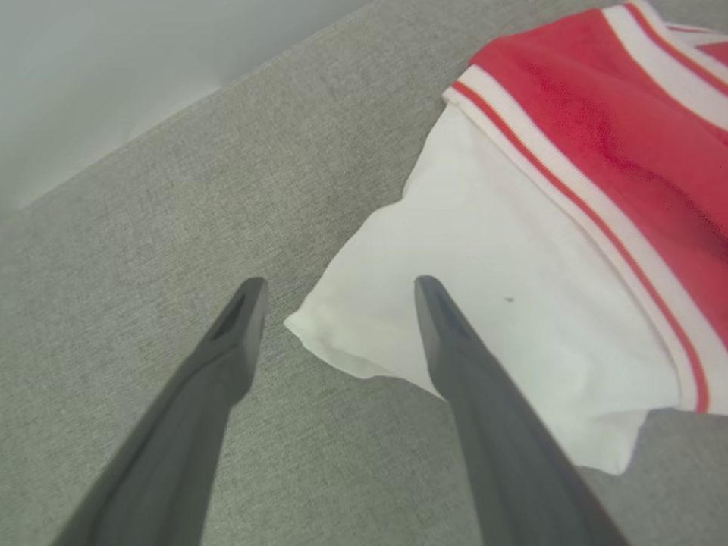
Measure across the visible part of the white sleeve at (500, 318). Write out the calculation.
Real span ≈ 12.6 cm
Edges: (368, 218), (640, 424)
Span in the image = √((640 − 368)² + (424 − 218)²) = 341 px
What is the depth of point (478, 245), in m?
0.151
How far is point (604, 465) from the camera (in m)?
0.125
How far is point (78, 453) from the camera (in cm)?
15.7
